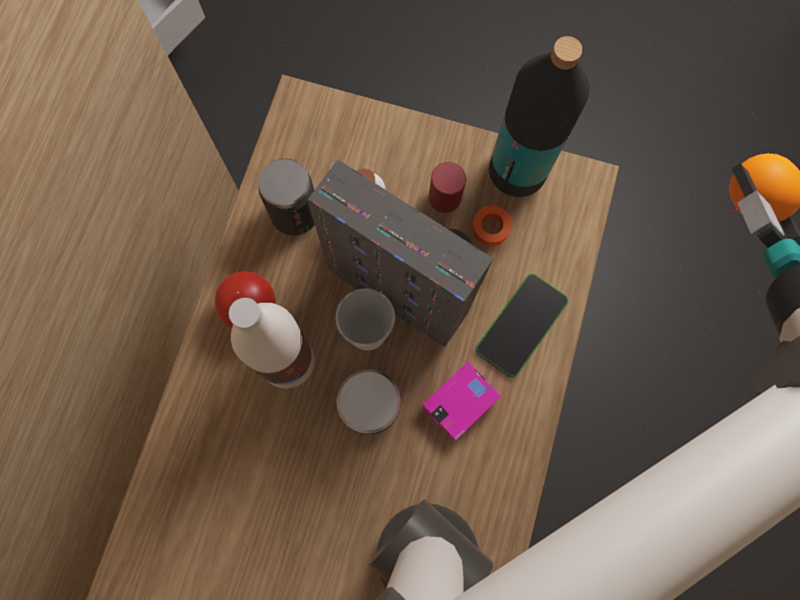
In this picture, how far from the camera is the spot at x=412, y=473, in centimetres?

96.3 centimeters.

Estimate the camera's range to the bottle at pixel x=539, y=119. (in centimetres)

83.7 centimeters.

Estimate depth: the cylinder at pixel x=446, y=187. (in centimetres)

98.5 centimeters.

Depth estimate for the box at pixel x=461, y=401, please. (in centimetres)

95.9 centimeters.

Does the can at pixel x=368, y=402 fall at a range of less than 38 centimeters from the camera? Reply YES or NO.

NO.

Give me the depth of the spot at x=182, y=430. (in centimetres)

97.3 centimeters.

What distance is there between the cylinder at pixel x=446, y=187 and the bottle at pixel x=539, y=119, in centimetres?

18.7 centimeters.

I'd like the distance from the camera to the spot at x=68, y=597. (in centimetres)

141.2 centimeters.

